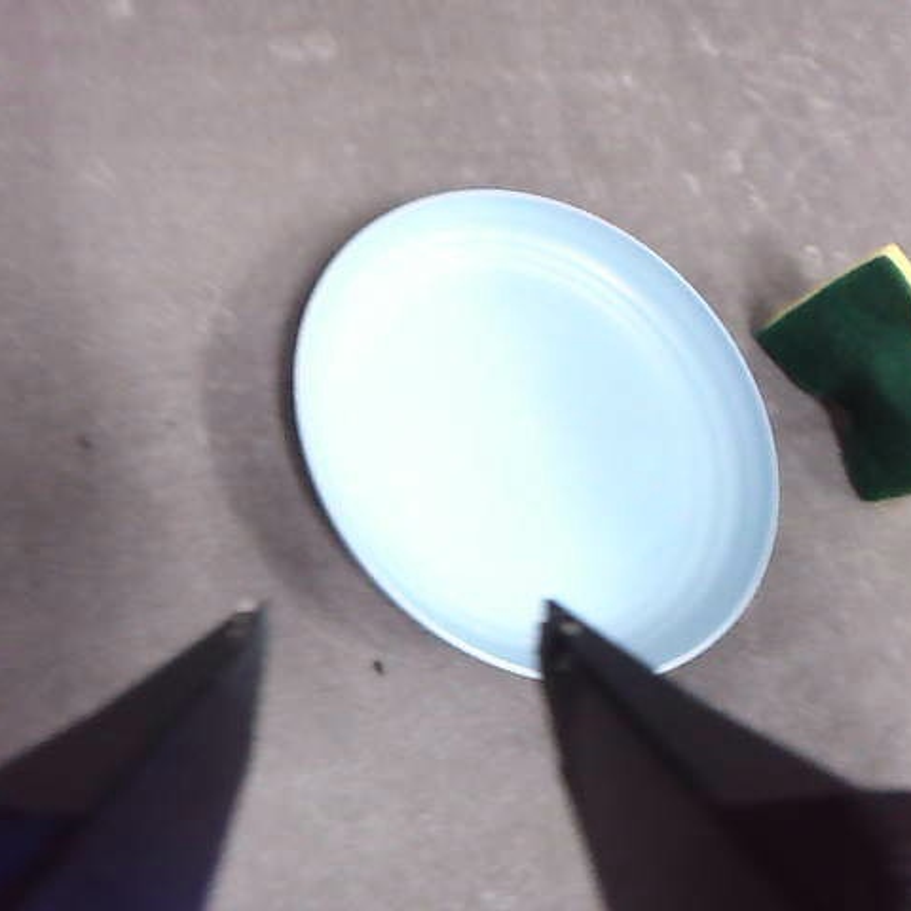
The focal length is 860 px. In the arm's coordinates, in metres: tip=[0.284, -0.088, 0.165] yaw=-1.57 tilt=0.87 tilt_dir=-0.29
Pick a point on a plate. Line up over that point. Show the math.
Plate: at (534, 422)
Where the gripper would land: (243, 761)
Gap right in the image ~ 0.105 m
Gap up in the image ~ 0.133 m
Image right, in the arm's axes = (cos(yaw), sin(yaw)) = (cos(-1.57), sin(-1.57)) = (0.001, -1.000)
Image up, in the arm's axes = (-sin(yaw), cos(yaw)) = (1.000, 0.001)
Move = gap right * image right + gap up * image up = 0.105 * (0.001, -1.000) + 0.133 * (1.000, 0.001) = (0.133, -0.105) m
Target = tip + move = (0.284, -0.088) + (0.133, -0.105) = (0.417, -0.193) m
Length of the move = sqrt(0.133**2 + (-0.105)**2) = 0.169 m
Lined up before the move (within 0.02 m)? 0.169 >= 0.02, so no
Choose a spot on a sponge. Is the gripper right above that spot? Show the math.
Sponge: at (868, 342)
Where the gripper would land: (243, 761)
Gap right in the image ~ 0.256 m
Gap up in the image ~ 0.182 m
Image right, in the arm's axes = (cos(yaw), sin(yaw)) = (cos(-1.57), sin(-1.57)) = (0.001, -1.000)
Image up, in the arm's axes = (-sin(yaw), cos(yaw)) = (1.000, 0.001)
Move = gap right * image right + gap up * image up = 0.256 * (0.001, -1.000) + 0.182 * (1.000, 0.001) = (0.182, -0.256) m
Target = tip + move = (0.284, -0.088) + (0.182, -0.256) = (0.466, -0.344) m
Length of the move = sqrt(0.182**2 + (-0.256)**2) = 0.314 m
Lined up (within 0.02 m)? 0.314 >= 0.02, so no
